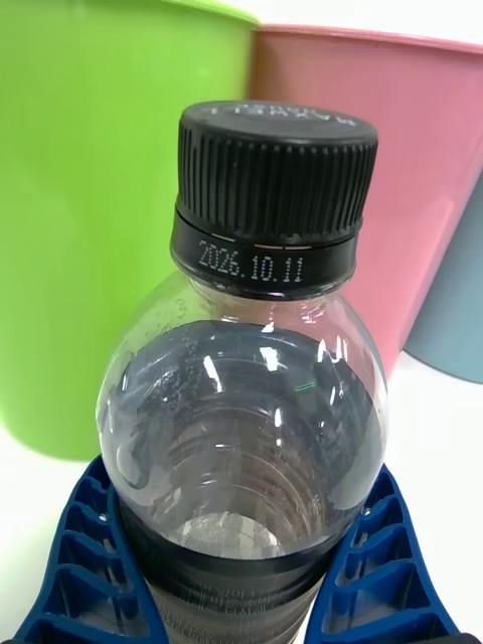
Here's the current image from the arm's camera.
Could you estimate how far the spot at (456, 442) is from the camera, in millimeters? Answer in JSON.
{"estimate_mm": 278}
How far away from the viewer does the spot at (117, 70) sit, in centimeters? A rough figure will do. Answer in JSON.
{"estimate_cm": 13}
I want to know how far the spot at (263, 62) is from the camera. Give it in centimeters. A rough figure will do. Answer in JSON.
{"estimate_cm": 20}
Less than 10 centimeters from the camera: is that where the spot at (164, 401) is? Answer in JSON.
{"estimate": true}
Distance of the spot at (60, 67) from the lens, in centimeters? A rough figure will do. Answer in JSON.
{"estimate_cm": 12}
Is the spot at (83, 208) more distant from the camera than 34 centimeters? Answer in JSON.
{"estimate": false}
